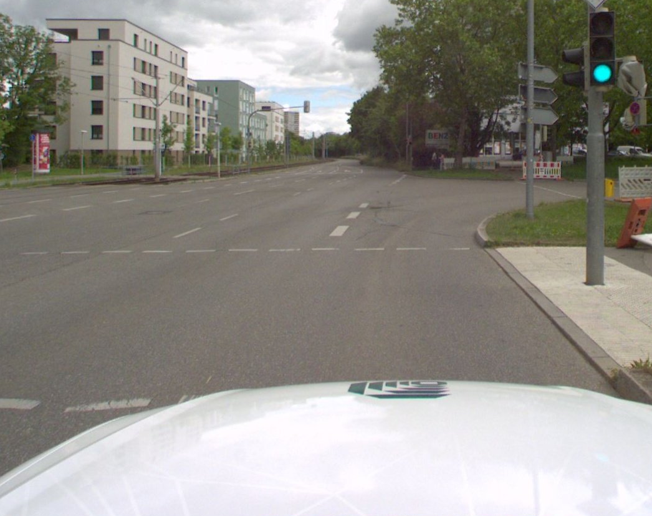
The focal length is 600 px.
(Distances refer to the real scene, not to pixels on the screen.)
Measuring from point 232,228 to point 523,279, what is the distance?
7.57 m

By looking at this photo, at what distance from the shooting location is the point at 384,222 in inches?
537

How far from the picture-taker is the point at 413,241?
10.7 metres

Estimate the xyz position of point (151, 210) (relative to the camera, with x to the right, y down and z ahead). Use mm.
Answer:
(-5096, -1454, 18617)

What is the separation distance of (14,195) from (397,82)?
2348cm

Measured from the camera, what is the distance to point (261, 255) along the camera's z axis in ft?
31.5

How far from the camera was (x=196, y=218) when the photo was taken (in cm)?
1582

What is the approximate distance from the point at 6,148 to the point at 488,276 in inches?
2628

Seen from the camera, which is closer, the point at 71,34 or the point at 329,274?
the point at 329,274

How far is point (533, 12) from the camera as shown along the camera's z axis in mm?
12003

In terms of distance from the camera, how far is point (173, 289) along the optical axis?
7452 millimetres

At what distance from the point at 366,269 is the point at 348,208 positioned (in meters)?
8.79

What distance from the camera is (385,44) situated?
41.0 m

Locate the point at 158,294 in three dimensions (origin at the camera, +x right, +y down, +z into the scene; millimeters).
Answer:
(-1857, 372, 7238)

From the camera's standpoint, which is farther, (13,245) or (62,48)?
(62,48)

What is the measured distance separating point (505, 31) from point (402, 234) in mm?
39799

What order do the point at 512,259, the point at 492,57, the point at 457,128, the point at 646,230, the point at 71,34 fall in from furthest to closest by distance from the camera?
the point at 71,34 → the point at 457,128 → the point at 492,57 → the point at 646,230 → the point at 512,259

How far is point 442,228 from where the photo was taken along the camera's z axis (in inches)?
483

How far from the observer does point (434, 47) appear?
39.0 meters

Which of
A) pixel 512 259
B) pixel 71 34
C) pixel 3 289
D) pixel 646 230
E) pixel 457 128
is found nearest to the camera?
pixel 3 289

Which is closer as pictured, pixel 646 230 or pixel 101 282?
pixel 101 282

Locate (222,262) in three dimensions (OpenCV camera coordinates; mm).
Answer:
(-1482, 30, 9197)

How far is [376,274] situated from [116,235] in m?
6.86
